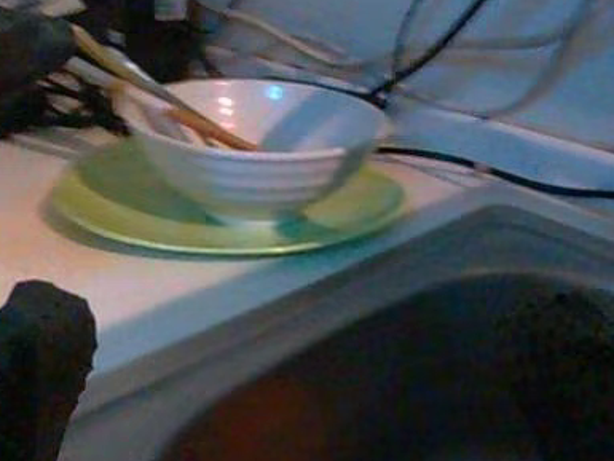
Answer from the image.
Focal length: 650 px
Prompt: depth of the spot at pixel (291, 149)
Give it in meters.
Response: 0.445 meters

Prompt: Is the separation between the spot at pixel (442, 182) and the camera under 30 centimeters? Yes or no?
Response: no

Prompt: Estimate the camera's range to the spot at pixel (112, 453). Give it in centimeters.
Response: 22.4 centimeters

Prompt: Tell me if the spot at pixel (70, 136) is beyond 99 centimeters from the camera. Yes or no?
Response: no

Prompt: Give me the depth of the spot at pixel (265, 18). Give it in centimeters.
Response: 65.4 centimeters

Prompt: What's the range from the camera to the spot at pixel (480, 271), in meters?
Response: 0.385 meters

